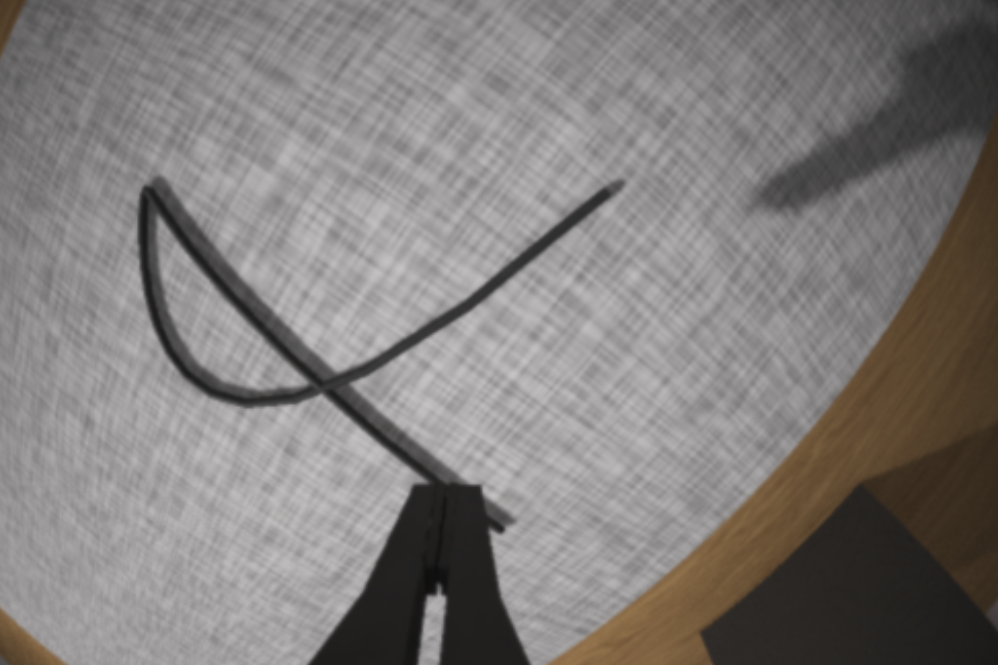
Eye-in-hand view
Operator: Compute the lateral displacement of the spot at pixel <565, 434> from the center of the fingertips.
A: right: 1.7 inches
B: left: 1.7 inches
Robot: A
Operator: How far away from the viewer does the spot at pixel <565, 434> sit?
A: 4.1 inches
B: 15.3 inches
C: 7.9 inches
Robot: C
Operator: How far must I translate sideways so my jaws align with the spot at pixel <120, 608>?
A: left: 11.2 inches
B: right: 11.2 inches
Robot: A
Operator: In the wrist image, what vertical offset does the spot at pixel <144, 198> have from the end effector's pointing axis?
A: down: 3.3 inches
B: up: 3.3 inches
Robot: B
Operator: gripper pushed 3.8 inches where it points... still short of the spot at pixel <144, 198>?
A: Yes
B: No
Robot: B
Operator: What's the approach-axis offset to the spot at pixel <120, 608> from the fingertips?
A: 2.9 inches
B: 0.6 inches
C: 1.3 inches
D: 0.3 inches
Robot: A
